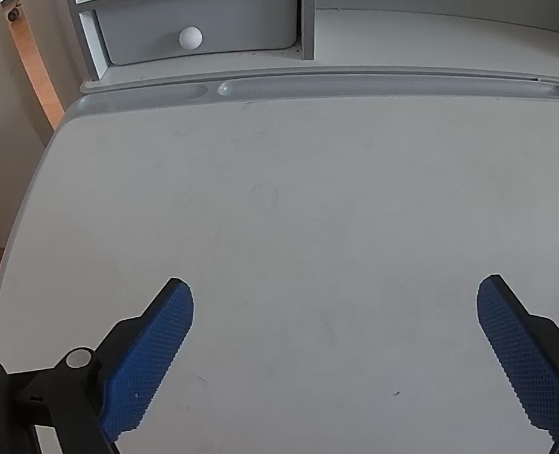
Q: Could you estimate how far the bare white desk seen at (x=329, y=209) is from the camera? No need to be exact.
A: 264 mm
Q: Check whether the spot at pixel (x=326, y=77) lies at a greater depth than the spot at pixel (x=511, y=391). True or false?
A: true
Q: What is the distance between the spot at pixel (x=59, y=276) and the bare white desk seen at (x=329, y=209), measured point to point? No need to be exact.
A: 210 mm
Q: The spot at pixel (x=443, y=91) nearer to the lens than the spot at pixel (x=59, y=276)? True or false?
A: false
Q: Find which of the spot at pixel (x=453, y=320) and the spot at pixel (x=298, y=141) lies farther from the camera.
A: the spot at pixel (x=298, y=141)
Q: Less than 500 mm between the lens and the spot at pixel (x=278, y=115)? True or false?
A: true
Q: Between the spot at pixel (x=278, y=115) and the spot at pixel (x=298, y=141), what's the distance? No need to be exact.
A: 39 mm
